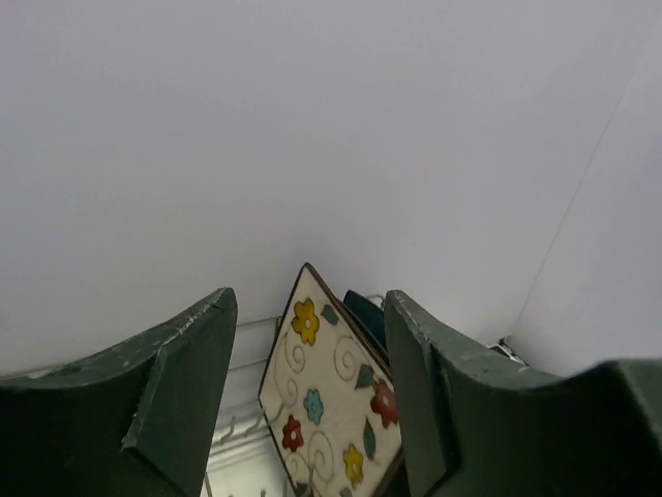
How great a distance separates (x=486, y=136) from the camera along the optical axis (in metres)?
0.485

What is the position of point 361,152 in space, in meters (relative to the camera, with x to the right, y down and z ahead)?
(0.040, -0.103, 0.421)

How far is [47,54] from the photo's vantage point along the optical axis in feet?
0.889

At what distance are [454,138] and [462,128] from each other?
1.4 cm

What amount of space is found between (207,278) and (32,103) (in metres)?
0.206

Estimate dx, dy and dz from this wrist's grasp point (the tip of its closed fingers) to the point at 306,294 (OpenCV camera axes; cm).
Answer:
(-1.2, 2.8, 28.1)

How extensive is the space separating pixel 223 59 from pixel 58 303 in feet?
0.842

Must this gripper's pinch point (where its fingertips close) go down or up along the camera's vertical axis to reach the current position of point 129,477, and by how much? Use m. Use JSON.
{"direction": "down", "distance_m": 0.026}

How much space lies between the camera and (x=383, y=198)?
46.4 centimetres

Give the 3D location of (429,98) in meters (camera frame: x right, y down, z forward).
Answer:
(0.112, -0.161, 0.424)

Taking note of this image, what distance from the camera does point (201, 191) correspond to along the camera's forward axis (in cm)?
36.6

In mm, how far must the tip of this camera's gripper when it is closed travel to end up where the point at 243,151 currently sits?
250

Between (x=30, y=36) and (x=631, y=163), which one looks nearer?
(x=30, y=36)

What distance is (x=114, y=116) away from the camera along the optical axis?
1.002 feet

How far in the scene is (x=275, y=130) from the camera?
369 millimetres

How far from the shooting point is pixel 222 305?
132mm

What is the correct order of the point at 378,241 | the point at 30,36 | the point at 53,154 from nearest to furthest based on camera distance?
the point at 30,36, the point at 53,154, the point at 378,241

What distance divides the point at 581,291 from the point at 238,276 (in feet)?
1.775

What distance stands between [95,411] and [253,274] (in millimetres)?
379

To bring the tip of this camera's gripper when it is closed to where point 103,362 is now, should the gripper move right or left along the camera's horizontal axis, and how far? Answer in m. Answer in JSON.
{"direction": "left", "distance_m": 0.038}

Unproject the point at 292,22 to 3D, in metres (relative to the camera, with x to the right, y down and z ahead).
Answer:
(-0.025, -0.187, 0.328)

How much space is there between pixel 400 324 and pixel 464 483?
2.01 inches

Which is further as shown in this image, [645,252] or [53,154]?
[645,252]

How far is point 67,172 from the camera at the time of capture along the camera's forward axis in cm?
31.0

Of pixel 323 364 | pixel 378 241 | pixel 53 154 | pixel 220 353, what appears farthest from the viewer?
pixel 378 241

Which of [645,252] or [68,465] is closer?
[68,465]

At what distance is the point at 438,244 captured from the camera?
544 mm
